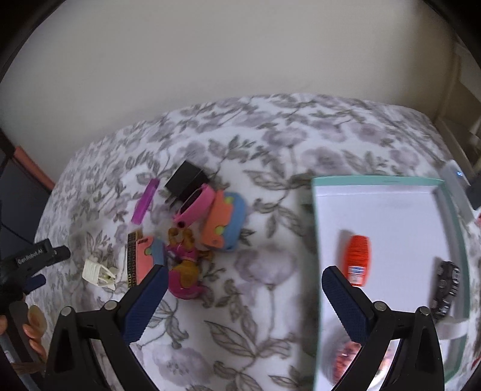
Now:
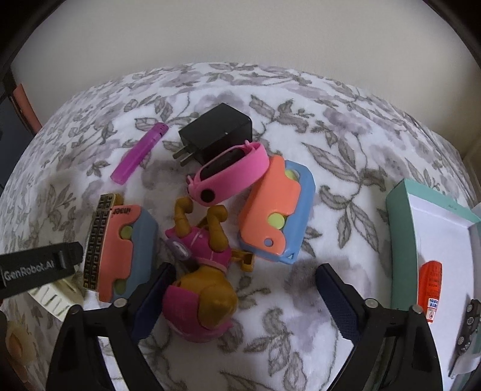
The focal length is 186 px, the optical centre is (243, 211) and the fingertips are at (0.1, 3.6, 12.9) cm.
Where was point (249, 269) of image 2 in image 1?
[211, 258]
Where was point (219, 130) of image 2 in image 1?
[185, 181]
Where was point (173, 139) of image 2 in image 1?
[164, 188]
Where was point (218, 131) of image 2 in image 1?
[184, 183]
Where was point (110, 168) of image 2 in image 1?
[129, 215]
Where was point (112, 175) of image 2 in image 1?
[131, 219]
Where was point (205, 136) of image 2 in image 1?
[178, 187]
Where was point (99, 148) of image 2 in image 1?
[116, 201]
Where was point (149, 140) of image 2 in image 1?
[149, 192]
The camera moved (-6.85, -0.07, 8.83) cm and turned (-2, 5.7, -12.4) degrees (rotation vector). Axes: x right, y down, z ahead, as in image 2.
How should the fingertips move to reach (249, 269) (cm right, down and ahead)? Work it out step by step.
In image 1: (211, 258)
Lens distortion: small
Without the rotation = (211, 258) rotated by (2, -5.7, 12.4) degrees = (183, 242)
Shift in x = 183 - 249 = -66 px
Pixels from centre = 183 - 243 = -60 px
Depth = (focal length · move right - pixels from centre · move ahead) / shift = (186 · (-6.85) - (-60) · 8.83) / (-66) = (-1274.1 - (-529.8)) / (-66) = -744.3 / (-66) = 11.3 cm
Right of the camera = (x - centre x) · depth / focal length = (249 - 243) · 11.3 / 186 = 0.4 cm
Down from the camera = (y - centre y) · depth / focal length = (269 - 211) · 11.3 / 186 = 3.5 cm
Offset = (right, down, depth) - fingertips = (0.4, 3.5, 11.3) - (0.1, 3.6, 12.9) = (0.3, -0.1, -1.6) cm
Would the fingertips close on that exact spot? yes
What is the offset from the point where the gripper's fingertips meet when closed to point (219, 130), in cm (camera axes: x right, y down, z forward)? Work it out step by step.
In image 1: (185, 181)
Lens distortion: too large to triangulate
Depth by eye ≈ 13.6 cm
Right of the camera ≈ -1.9 cm
Down from the camera ≈ -6.5 cm
Offset = (right, down, depth) - fingertips = (-1.9, -6.5, 13.6) - (0.1, 3.6, 12.9) = (-2.0, -10.1, 0.7) cm
Would the fingertips close on that exact spot? no
